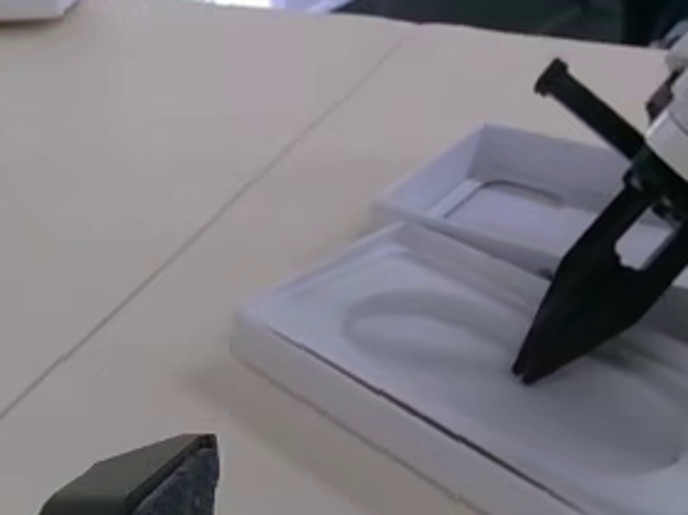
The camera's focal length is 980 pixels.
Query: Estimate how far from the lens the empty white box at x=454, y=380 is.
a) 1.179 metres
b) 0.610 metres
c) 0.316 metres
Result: c
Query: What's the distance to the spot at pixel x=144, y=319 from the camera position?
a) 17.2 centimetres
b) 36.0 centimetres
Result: b
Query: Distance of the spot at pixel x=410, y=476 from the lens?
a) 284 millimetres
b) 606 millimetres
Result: a
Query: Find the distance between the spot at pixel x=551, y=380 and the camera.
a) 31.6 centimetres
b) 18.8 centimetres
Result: a
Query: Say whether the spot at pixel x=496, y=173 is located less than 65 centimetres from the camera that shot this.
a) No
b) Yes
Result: b
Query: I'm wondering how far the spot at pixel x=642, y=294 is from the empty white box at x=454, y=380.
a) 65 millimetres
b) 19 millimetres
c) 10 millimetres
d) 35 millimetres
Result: a
